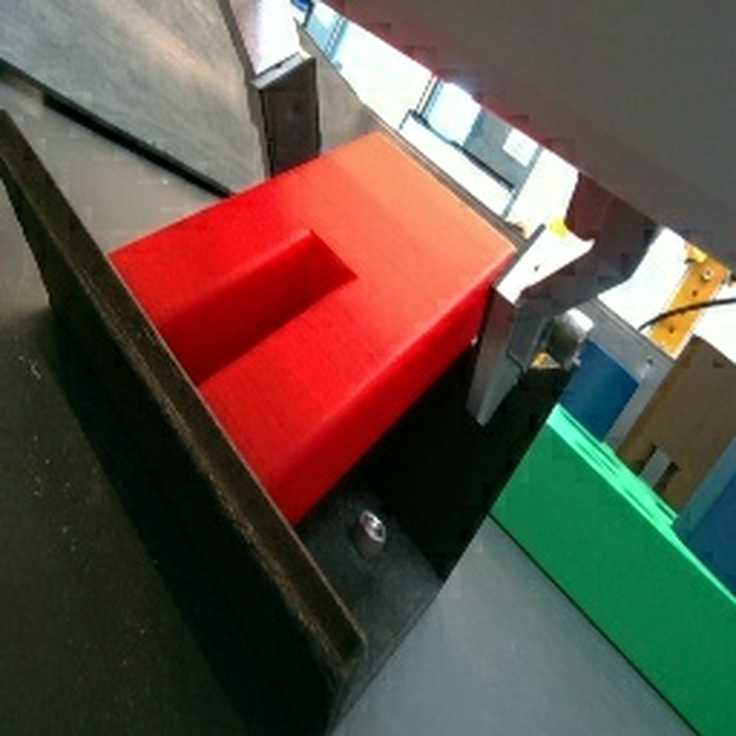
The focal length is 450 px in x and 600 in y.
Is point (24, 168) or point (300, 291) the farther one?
point (300, 291)

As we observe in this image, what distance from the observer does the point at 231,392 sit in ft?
0.307

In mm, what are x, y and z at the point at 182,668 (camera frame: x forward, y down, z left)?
(83, 42, 33)

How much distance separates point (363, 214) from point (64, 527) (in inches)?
3.76

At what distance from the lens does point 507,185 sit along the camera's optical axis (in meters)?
2.351

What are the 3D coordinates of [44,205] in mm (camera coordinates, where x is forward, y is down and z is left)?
(90, -25, 64)

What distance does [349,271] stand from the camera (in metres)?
0.121

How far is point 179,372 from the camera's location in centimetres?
7.3

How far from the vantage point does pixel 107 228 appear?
0.196 m

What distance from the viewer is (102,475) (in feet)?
0.334

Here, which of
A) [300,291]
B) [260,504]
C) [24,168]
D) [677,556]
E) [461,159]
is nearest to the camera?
[260,504]

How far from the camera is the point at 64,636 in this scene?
0.074 m

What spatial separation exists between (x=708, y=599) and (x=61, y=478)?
26.7 cm

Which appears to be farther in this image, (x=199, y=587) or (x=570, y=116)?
(x=199, y=587)

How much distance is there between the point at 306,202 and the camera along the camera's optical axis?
0.132 m

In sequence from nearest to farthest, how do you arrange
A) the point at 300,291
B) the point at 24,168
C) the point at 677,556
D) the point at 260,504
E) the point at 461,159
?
the point at 260,504 → the point at 24,168 → the point at 300,291 → the point at 677,556 → the point at 461,159

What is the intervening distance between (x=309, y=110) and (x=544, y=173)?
3833 millimetres

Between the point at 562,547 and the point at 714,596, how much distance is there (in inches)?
2.66

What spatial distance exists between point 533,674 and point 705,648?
0.389 ft

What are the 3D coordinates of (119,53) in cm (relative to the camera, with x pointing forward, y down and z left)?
(29.5, -15.7, 16.0)

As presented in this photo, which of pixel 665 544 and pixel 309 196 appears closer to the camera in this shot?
pixel 309 196

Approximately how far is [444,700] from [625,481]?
0.720ft

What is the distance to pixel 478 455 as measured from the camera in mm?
144
